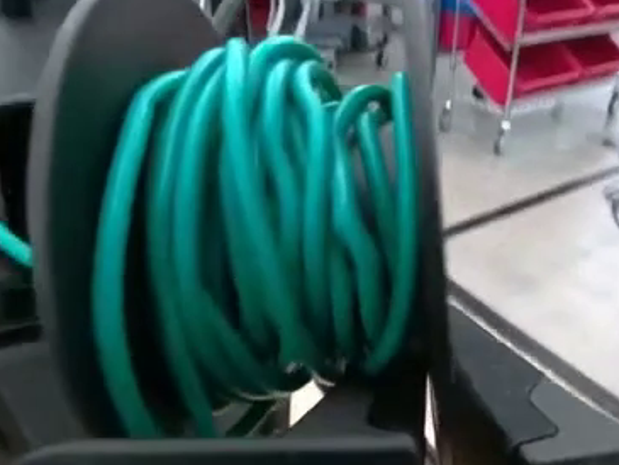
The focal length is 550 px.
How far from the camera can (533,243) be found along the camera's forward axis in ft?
6.919

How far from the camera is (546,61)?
9.534 ft

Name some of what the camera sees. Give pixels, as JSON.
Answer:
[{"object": "teal-green cord", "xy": [263, 228]}, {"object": "dark spool", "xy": [87, 177]}]

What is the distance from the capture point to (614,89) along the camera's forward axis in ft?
10.912

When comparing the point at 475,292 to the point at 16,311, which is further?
the point at 475,292

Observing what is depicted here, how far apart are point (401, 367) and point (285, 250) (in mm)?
24

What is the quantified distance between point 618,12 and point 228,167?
3582 mm

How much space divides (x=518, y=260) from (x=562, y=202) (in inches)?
23.00

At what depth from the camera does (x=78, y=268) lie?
8.1cm

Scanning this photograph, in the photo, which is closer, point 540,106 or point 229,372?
point 229,372

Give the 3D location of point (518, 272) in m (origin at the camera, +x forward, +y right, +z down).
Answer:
(1.943, 0.770, 0.147)

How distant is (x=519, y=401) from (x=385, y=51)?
4.306 meters

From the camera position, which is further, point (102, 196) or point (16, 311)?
point (16, 311)

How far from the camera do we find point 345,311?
0.083 metres

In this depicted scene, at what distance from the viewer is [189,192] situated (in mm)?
83

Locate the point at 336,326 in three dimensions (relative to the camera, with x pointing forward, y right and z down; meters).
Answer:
(0.083, 0.004, 0.014)

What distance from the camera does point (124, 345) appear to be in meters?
0.081

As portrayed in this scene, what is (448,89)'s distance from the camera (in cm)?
328.1
